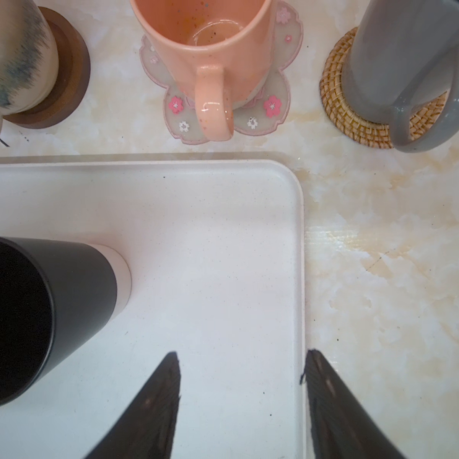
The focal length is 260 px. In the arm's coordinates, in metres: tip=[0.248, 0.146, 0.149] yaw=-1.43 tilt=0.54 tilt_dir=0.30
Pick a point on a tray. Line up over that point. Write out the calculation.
Tray: pixel (204, 225)
Where the gripper would land: (253, 291)
Gap right in the image ≈ -0.044 m
Gap up in the image ≈ 0.056 m
Image right, in the arm's axes = (cos(yaw), sin(yaw)) = (cos(-1.43), sin(-1.43)) = (0.140, -0.990)
Image up, in the arm's axes = (-sin(yaw), cos(yaw)) = (0.990, 0.140)
Move = gap right * image right + gap up * image up = -0.044 * (0.140, -0.990) + 0.056 * (0.990, 0.140) = (0.049, 0.051) m
Target = tip + move = (0.248, 0.146) + (0.049, 0.051) = (0.297, 0.197) m
Length of the move = sqrt(0.049^2 + 0.051^2) = 0.071 m
Lined up to begin with (within 0.02 m)? 0.071 >= 0.02, so no
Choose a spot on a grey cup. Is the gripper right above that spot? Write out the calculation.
Grey cup: pixel (423, 48)
Where the gripper would land: (253, 291)
Gap right in the image ≈ 0.097 m
Gap up in the image ≈ 0.139 m
Image right, in the arm's axes = (cos(yaw), sin(yaw)) = (cos(-1.43), sin(-1.43)) = (0.140, -0.990)
Image up, in the arm's axes = (-sin(yaw), cos(yaw)) = (0.990, 0.140)
Move = gap right * image right + gap up * image up = 0.097 * (0.140, -0.990) + 0.139 * (0.990, 0.140) = (0.151, -0.077) m
Target = tip + move = (0.248, 0.146) + (0.151, -0.077) = (0.399, 0.069) m
Length of the move = sqrt(0.151^2 + (-0.077)^2) = 0.169 m
Lined up (within 0.02 m)? 0.169 >= 0.02, so no
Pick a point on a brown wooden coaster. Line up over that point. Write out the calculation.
Brown wooden coaster: pixel (61, 102)
Where the gripper would land: (253, 291)
Gap right in the image ≈ -0.179 m
Gap up in the image ≈ 0.165 m
Image right, in the arm's axes = (cos(yaw), sin(yaw)) = (cos(-1.43), sin(-1.43)) = (0.140, -0.990)
Image up, in the arm's axes = (-sin(yaw), cos(yaw)) = (0.990, 0.140)
Move = gap right * image right + gap up * image up = -0.179 * (0.140, -0.990) + 0.165 * (0.990, 0.140) = (0.138, 0.200) m
Target = tip + move = (0.248, 0.146) + (0.138, 0.200) = (0.386, 0.346) m
Length of the move = sqrt(0.138^2 + 0.200^2) = 0.243 m
Lined up to begin with (within 0.02 m)? 0.243 >= 0.02, so no
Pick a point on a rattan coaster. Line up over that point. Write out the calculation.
Rattan coaster: pixel (369, 132)
Where the gripper would land: (253, 291)
Gap right in the image ≈ 0.103 m
Gap up in the image ≈ 0.130 m
Image right, in the arm's axes = (cos(yaw), sin(yaw)) = (cos(-1.43), sin(-1.43)) = (0.140, -0.990)
Image up, in the arm's axes = (-sin(yaw), cos(yaw)) = (0.990, 0.140)
Move = gap right * image right + gap up * image up = 0.103 * (0.140, -0.990) + 0.130 * (0.990, 0.140) = (0.143, -0.084) m
Target = tip + move = (0.248, 0.146) + (0.143, -0.084) = (0.391, 0.062) m
Length of the move = sqrt(0.143^2 + (-0.084)^2) = 0.166 m
Lined up to begin with (within 0.02 m)? 0.166 >= 0.02, so no
